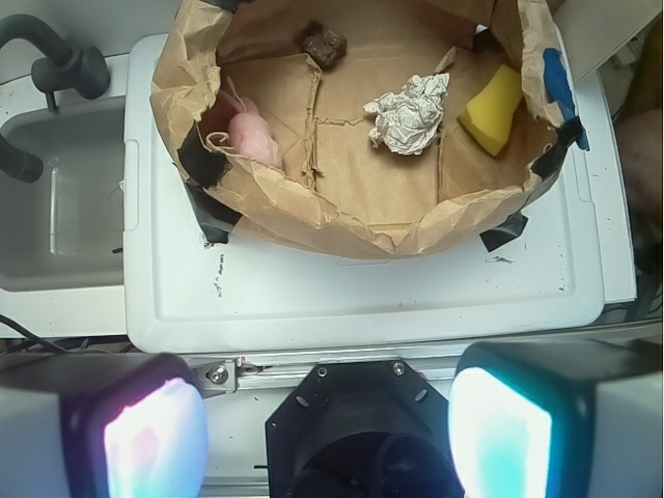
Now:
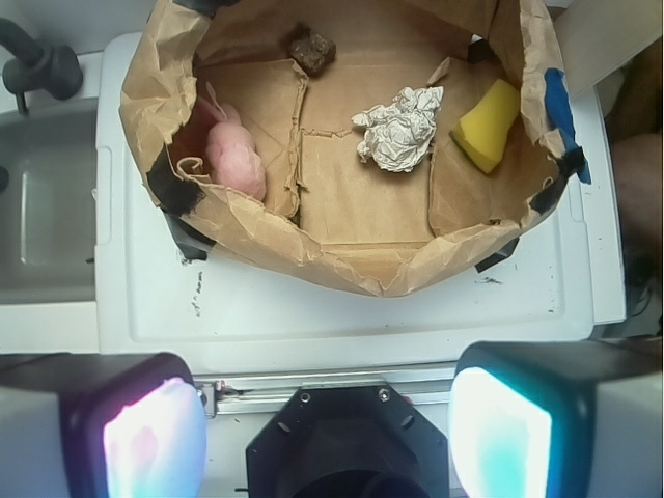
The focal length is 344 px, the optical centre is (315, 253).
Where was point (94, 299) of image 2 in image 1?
[122, 282]
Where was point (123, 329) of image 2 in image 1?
[150, 309]
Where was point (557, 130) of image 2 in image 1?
[556, 102]
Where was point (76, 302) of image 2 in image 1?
[104, 286]
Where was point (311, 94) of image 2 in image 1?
[324, 86]
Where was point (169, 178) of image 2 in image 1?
[199, 153]
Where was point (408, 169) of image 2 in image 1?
[417, 152]
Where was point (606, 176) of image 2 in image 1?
[612, 159]
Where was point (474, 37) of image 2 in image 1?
[478, 28]
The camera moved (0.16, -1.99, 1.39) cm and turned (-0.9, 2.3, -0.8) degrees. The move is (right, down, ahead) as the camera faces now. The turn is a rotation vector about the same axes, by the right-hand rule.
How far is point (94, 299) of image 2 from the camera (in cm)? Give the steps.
Match in image 1: (122, 282)
Lens distortion: too large to triangulate
Depth ≈ 29.1 cm
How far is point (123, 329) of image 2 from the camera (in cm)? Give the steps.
Match in image 1: (150, 309)
Lens distortion: small
With the camera's turn undone = (150, 309) rotated by (0.9, -2.3, 0.8) degrees = (132, 302)
Disparity in y = 302 - 329 = -27 px
Pixels from centre = 302 - 253 = 49 px
Depth = (focal length × move down - pixels from centre × move ahead) / disparity = (344 × (-1.99) - 49 × 1.39) / (-27) = (-684.56 - 68.11) / (-27) = -752.67 / (-27) = 27.9 cm
